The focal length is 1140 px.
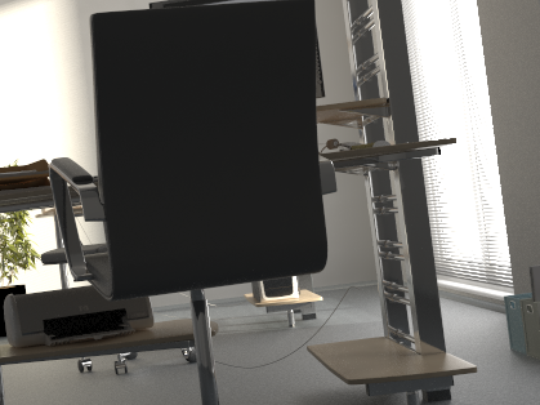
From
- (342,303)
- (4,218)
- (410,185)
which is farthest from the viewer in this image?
(4,218)

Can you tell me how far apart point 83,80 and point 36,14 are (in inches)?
22.2

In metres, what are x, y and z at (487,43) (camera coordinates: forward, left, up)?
(5.21, -0.97, 0.72)

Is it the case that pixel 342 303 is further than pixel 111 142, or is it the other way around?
pixel 342 303

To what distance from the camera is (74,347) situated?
3.25 m

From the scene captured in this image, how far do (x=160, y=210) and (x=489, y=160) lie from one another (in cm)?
390

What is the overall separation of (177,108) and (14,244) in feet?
17.2

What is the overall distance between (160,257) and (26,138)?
566 centimetres

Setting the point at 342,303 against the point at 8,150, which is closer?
the point at 342,303

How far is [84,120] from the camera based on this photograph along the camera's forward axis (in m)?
7.89

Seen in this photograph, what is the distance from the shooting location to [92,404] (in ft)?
13.1

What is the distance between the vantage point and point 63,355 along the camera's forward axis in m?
3.34

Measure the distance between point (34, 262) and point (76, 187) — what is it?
201 inches

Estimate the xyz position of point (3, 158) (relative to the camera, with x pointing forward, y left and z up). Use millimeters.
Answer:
(7832, 1855, 309)

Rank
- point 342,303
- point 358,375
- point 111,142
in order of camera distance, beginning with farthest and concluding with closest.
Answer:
point 342,303 → point 358,375 → point 111,142

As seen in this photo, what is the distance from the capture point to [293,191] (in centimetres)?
251

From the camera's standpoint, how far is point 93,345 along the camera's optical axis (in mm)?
3258

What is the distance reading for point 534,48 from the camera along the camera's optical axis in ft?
15.2

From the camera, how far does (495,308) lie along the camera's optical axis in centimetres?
552

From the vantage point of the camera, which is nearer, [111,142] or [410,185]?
[111,142]

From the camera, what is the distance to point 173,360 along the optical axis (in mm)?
5009

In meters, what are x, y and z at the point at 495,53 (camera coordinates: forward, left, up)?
(5.12, -0.99, 0.66)

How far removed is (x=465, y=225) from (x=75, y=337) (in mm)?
3198
